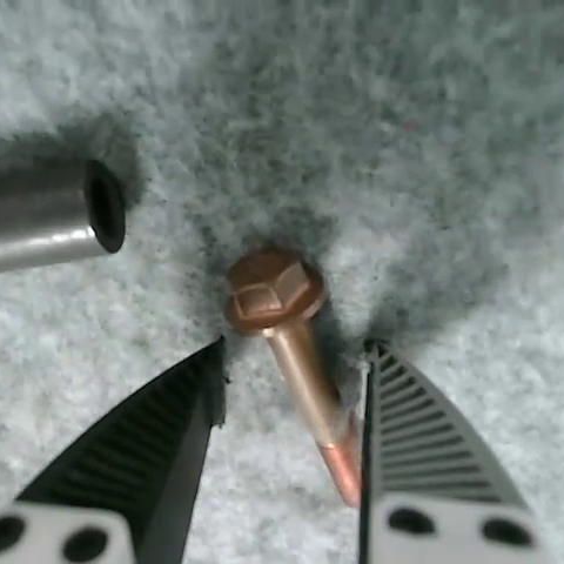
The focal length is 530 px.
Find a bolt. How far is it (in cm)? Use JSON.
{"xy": [275, 295], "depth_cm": 11.3}
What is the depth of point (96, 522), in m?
0.075
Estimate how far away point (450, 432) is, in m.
0.092
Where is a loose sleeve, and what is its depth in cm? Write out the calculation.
Pixel: (18, 216)
Endpoints: (12, 172), (28, 266)
Apparent span = sqrt((28 - 12)^2 + (266 - 172)^2) = 95 px
True span ≈ 2.1 cm
Distance = focal length * true span / apparent span = 530 * 2.1 / 95 = 11.7 cm
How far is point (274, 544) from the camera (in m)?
0.167
